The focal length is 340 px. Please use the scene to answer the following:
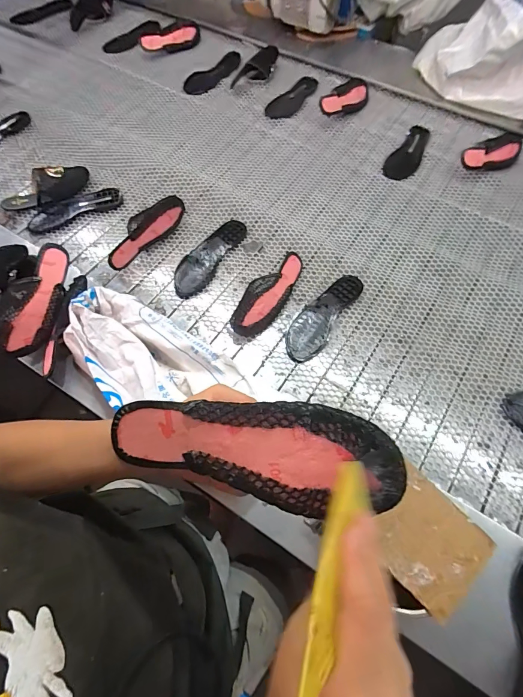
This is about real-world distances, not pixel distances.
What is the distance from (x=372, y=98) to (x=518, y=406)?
40.22 inches

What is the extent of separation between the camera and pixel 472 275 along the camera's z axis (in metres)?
0.871

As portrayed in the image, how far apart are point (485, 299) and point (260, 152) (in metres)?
0.742

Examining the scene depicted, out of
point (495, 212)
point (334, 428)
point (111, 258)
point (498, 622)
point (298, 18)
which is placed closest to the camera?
point (334, 428)

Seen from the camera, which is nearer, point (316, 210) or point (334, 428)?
point (334, 428)

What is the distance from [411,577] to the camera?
517 mm

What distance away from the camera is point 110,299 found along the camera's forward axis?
654 millimetres

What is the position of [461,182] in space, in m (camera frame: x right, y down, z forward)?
(0.578, -0.481, 0.994)

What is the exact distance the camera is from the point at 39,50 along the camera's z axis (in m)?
1.185

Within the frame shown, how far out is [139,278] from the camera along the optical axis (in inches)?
34.21

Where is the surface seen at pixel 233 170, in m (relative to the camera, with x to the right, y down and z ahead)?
(-0.081, -0.517, 1.001)

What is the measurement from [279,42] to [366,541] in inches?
58.27

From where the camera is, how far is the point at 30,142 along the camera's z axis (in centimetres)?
103.0

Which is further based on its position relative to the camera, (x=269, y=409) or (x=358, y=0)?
(x=358, y=0)

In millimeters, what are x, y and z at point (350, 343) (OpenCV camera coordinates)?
(206, -12, 797)

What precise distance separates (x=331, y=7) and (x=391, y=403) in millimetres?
1288

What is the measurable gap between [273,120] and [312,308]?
2.207ft

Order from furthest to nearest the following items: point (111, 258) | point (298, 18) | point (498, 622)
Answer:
1. point (298, 18)
2. point (111, 258)
3. point (498, 622)

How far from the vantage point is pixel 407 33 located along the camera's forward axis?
3.984 feet

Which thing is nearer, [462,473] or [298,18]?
[462,473]

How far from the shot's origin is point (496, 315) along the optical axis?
82.9cm

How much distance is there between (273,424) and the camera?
0.275 metres

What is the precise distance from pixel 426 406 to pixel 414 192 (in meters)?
0.615
